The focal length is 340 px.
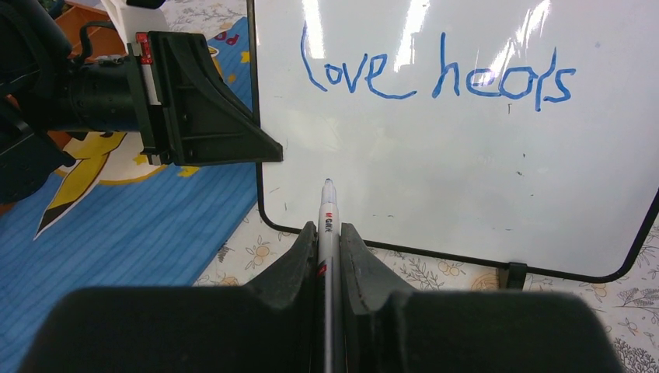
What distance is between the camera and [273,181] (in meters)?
0.296

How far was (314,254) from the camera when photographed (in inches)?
4.36

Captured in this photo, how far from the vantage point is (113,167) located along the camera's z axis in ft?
1.218

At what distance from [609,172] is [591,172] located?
10mm

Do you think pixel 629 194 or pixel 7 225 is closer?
pixel 629 194

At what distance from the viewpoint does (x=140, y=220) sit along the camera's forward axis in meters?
0.341

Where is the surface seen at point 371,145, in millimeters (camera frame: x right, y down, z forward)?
(29, -35, 260)

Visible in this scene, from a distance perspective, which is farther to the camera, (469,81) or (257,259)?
(257,259)

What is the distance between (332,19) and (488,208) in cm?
18.0

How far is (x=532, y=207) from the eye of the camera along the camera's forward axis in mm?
247

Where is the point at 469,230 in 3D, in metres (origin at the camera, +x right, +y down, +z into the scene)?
(0.109, 0.032, 0.266)

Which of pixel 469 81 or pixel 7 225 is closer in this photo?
pixel 469 81

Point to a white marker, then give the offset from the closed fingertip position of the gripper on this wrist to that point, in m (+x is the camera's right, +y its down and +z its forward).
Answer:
(327,214), offset (-0.002, -0.007, 0.013)

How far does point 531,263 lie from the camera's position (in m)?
0.264

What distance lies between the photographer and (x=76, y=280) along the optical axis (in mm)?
306

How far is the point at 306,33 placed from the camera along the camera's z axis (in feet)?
0.788

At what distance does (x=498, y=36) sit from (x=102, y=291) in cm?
24.5

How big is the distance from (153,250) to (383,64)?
268mm
